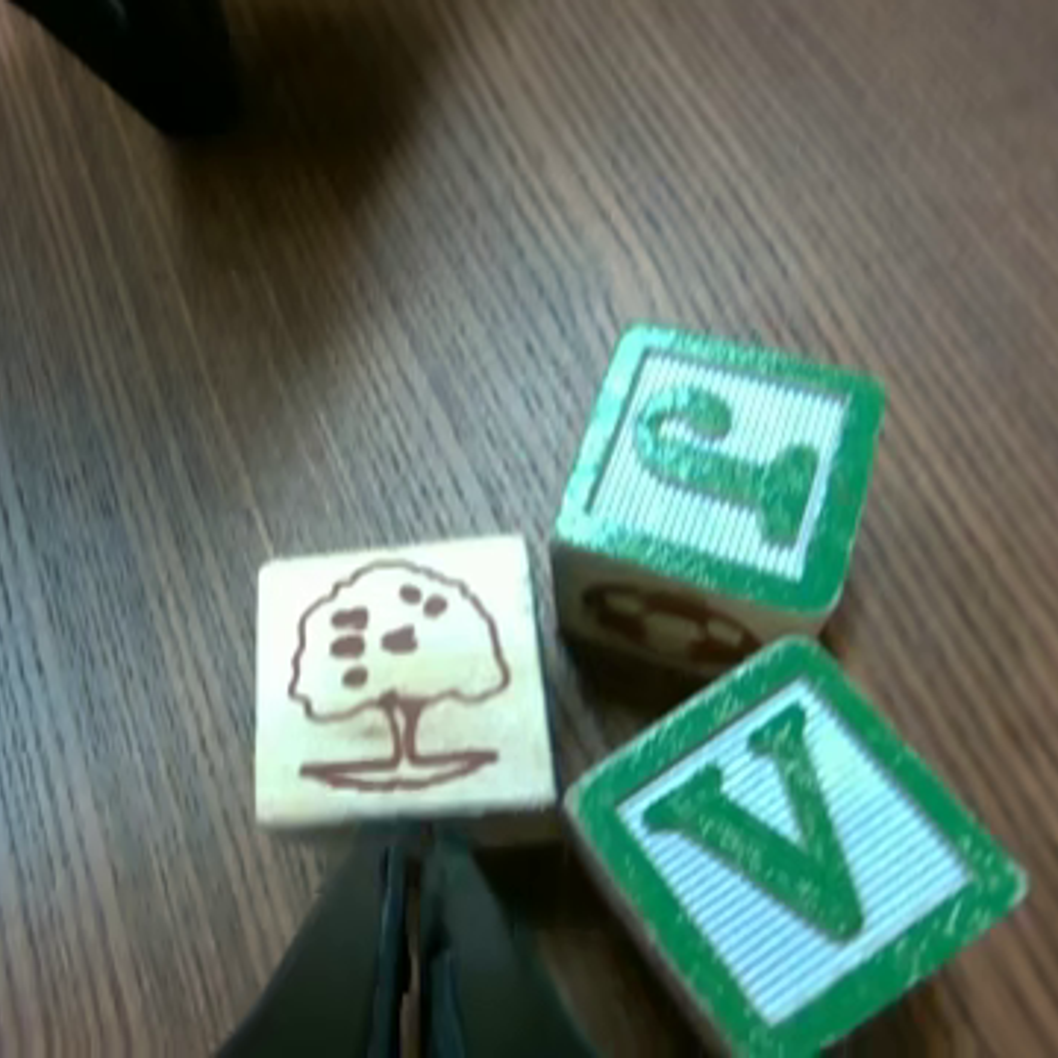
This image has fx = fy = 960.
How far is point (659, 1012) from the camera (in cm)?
10.8
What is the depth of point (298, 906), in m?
0.120
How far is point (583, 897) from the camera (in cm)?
11.4
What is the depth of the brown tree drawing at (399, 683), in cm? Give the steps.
Actual span ≈ 2.4 cm
Endpoints: (399, 559), (399, 789)
Span in the image = 789 - 559 = 230 px
Distance from the camera = focal length · actual span / span in the image = 960 · 2.4 / 230 = 10.0 cm
